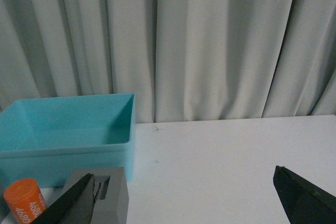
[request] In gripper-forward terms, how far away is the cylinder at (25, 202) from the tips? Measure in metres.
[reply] 0.152 metres.
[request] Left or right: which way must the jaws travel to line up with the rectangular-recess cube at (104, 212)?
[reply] Left.
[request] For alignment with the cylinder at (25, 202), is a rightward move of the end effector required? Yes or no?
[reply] No.
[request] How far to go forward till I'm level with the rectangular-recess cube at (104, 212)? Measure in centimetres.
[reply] 12.7 centimetres.
